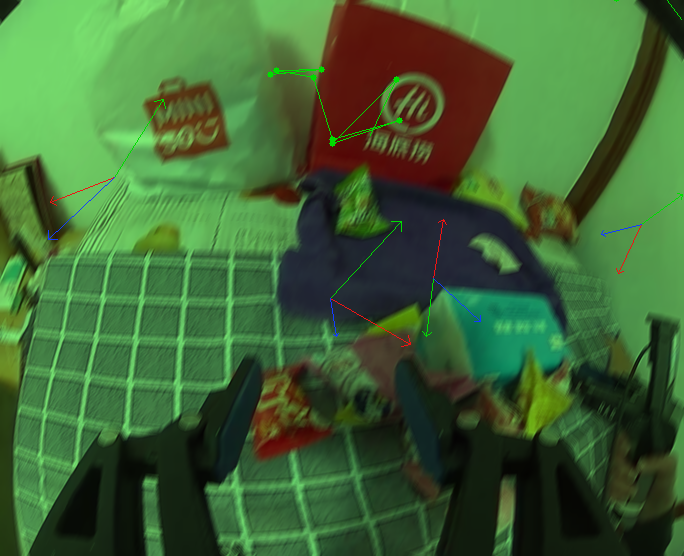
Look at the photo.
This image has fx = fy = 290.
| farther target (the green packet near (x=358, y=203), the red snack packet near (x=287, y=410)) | the green packet |
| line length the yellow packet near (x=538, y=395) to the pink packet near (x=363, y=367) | 140 mm |
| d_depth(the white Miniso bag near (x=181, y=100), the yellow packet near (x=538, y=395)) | 63 mm |
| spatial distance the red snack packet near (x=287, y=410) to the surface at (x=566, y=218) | 719 mm |
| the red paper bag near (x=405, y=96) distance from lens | 312 mm |
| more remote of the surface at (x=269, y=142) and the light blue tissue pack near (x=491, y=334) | the surface at (x=269, y=142) |
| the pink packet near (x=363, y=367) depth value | 184 mm |
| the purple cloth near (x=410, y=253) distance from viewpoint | 352 mm |
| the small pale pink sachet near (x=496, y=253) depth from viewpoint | 377 mm |
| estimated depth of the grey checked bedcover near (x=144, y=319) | 210 mm |
